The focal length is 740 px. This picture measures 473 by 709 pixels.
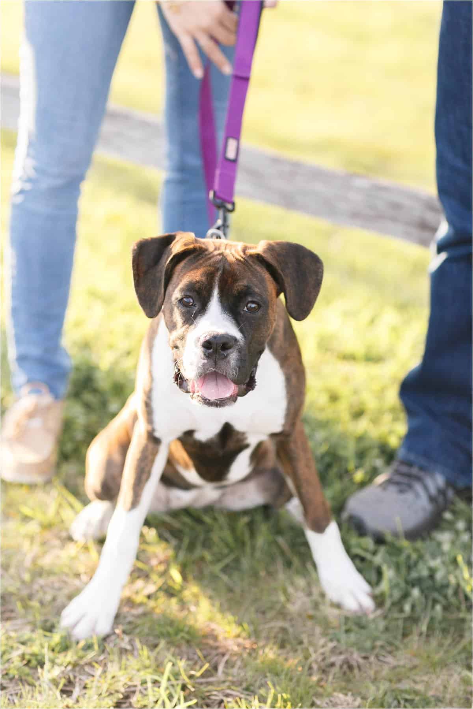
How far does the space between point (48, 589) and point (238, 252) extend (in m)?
1.55

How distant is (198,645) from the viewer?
267 cm

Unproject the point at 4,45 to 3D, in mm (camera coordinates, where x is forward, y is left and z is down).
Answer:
(10156, 3183, -4253)

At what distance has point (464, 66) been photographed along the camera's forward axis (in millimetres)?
2768

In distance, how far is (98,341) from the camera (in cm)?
434

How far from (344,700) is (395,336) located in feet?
8.66

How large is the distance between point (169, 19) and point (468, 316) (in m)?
1.70

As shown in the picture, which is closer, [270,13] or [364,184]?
[364,184]

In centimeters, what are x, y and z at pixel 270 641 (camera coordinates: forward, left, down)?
(269, -12, 105)

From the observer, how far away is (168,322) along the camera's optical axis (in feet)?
7.72

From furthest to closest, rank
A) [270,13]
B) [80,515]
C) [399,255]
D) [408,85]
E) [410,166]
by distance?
1. [270,13]
2. [408,85]
3. [410,166]
4. [399,255]
5. [80,515]

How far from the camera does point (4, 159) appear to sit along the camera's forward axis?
6.86 m

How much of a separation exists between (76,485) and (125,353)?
1.00 m

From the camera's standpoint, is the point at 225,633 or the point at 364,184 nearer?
the point at 225,633

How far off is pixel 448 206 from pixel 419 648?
5.61ft

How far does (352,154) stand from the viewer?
866 centimetres

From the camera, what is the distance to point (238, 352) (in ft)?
7.24

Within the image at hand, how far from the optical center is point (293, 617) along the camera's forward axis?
2795 mm

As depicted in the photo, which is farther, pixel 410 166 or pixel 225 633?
pixel 410 166

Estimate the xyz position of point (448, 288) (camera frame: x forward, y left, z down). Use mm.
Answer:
(3152, -904, -281)

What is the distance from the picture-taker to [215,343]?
2.16m

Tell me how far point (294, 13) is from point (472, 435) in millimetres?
12601

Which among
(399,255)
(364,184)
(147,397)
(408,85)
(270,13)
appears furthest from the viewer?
(270,13)
